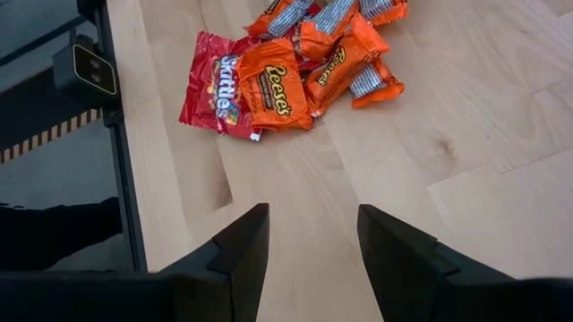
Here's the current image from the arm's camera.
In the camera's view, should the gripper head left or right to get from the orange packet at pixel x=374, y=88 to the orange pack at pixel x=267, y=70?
left
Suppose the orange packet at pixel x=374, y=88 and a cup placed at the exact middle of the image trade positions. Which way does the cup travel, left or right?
right
